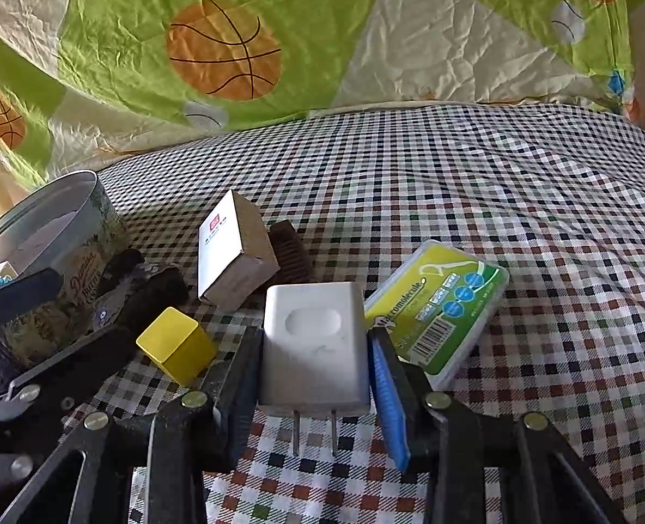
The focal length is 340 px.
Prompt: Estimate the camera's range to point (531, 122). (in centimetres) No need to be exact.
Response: 32 cm.

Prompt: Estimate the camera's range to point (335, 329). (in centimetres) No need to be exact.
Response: 11 cm.

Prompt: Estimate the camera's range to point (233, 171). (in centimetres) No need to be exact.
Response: 35 cm.

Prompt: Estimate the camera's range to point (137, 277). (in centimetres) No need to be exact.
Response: 18 cm.

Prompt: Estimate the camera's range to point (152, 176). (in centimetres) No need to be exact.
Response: 41 cm.

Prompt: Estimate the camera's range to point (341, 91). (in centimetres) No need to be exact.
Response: 40 cm.

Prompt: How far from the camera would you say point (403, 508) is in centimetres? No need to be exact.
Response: 10 cm.

